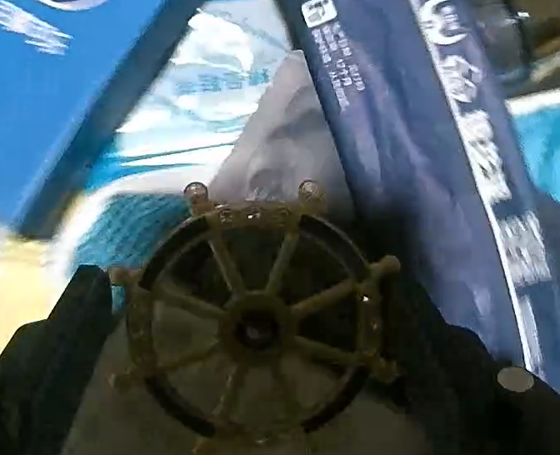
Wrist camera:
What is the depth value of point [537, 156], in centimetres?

around 15.4 centimetres

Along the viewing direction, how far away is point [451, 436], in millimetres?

around 76 millimetres

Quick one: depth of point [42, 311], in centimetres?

around 16.4 centimetres

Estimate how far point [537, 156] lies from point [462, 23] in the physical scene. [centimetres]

around 5.0 centimetres

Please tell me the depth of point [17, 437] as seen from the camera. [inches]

around 2.7 inches

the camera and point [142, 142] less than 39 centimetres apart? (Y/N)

Y

